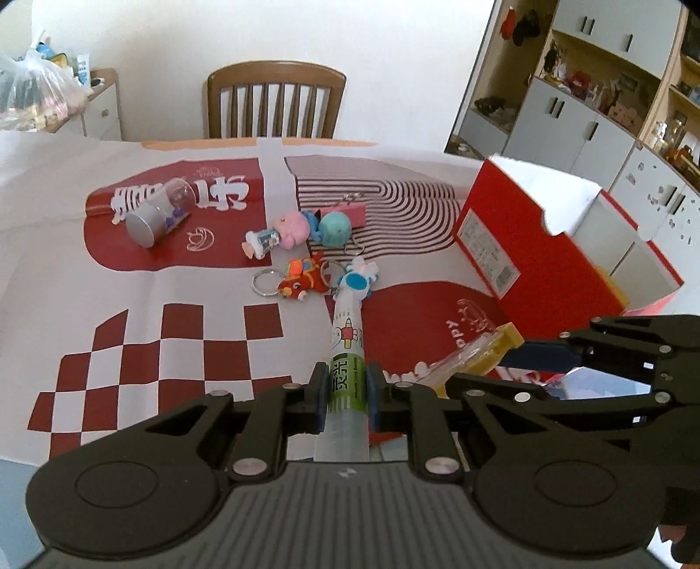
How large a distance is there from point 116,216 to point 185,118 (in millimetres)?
822

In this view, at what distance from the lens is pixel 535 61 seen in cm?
190.6

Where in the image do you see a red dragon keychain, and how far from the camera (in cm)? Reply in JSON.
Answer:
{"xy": [302, 280], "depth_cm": 26.3}

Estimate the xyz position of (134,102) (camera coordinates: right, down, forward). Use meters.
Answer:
(-0.689, -0.614, 0.760)

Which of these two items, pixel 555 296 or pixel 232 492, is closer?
pixel 232 492

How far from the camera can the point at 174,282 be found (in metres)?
0.243

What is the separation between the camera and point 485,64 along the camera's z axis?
7.163 feet

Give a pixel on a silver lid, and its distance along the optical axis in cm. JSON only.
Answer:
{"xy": [158, 212], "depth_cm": 25.0}

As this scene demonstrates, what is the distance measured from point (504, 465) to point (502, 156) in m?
2.801

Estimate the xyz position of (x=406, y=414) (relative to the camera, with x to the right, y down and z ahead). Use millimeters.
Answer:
(19, 39, 97)

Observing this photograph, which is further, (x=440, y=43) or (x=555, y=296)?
(x=440, y=43)

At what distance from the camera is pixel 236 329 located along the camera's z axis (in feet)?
0.758

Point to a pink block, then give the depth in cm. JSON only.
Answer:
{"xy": [350, 212], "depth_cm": 32.1}

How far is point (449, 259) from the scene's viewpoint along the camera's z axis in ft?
1.087

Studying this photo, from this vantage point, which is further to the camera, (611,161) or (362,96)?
(611,161)

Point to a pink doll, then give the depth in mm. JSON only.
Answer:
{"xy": [280, 232], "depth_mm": 278}

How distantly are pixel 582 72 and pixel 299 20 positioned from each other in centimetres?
224.6

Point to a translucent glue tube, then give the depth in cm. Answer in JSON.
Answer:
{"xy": [346, 350], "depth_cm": 15.8}

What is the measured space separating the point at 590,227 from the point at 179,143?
65.7 centimetres

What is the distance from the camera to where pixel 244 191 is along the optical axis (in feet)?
1.093

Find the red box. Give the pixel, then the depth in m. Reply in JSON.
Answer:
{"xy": [547, 250], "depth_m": 0.239}

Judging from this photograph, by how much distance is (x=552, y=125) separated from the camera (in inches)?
68.60

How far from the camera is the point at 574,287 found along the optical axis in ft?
0.709
